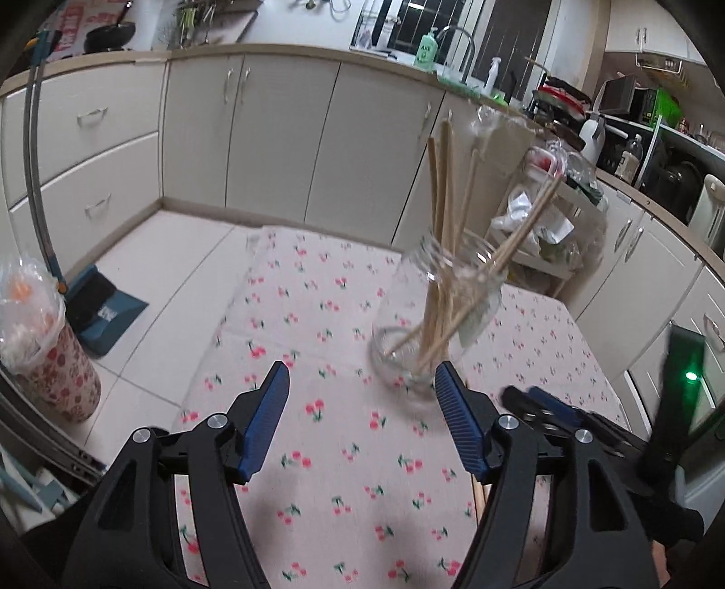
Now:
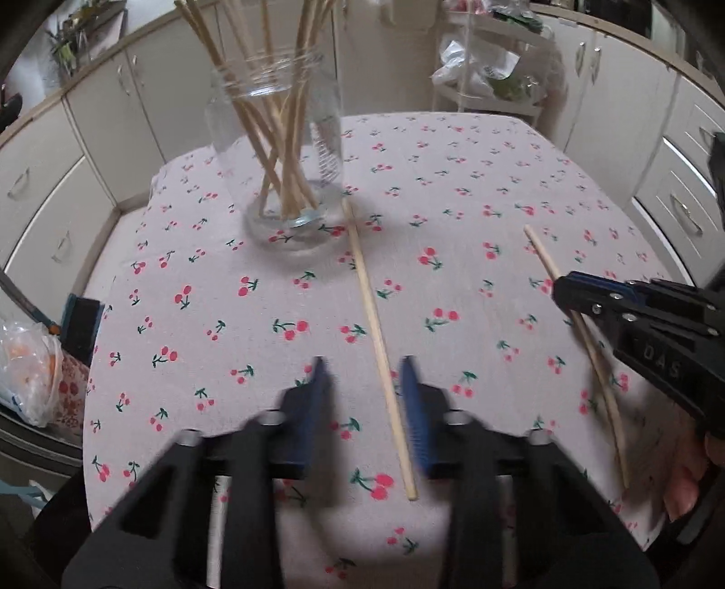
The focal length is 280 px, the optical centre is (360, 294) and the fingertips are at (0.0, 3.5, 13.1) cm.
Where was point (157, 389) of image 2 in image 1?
[287, 487]
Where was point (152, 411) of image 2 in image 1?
[281, 504]
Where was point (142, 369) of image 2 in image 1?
[270, 461]
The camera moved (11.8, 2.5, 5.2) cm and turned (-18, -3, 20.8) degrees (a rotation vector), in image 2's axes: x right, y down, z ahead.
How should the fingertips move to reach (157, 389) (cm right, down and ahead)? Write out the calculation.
Same point in image 1: (287, 487)
Lens distortion: too large to triangulate
Estimated depth ~ 12.3 cm
Right of the camera ~ -11.7 cm
Down from the camera ~ 5.5 cm
Offset = (right, down, depth) - fingertips = (-11.7, 5.5, 12.3) - (0.0, 3.5, 13.1) = (-11.7, 2.0, -0.8) cm
If I closed now, would that point be between the fingertips? no
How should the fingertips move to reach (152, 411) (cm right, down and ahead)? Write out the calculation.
Same point in image 1: (281, 504)
Lens distortion: too large to triangulate
Estimated depth ~ 11.3 cm
Right of the camera ~ -11.5 cm
Down from the camera ~ 6.5 cm
Offset = (right, down, depth) - fingertips = (-11.5, 6.5, 11.3) - (0.0, 3.5, 13.1) = (-11.5, 3.0, -1.8) cm
If I closed now, would that point be between the fingertips? no
